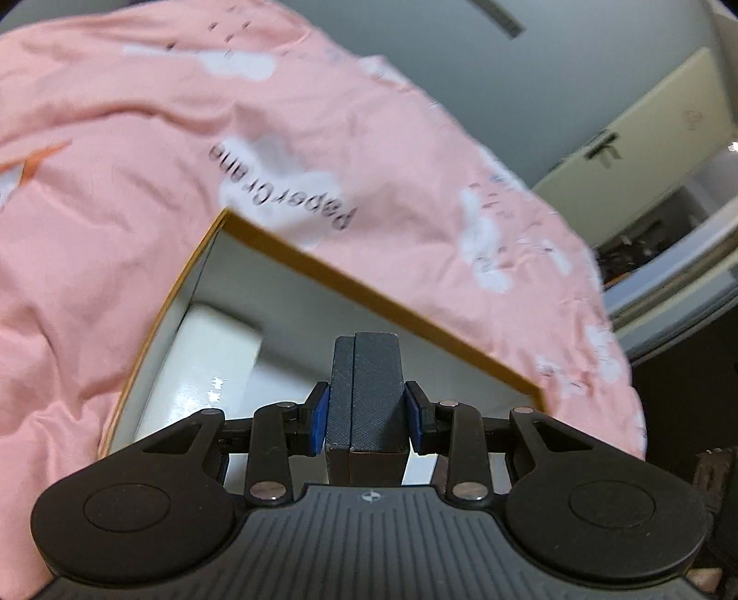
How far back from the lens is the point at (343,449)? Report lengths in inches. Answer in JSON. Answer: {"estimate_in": 4.6}
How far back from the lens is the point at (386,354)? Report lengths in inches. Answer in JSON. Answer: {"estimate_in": 6.2}
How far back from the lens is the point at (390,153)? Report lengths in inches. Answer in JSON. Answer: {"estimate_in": 14.3}
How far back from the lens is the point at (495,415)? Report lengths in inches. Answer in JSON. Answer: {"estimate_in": 12.7}
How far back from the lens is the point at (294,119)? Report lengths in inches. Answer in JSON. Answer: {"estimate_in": 12.9}
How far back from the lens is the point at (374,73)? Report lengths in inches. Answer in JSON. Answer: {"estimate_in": 27.3}
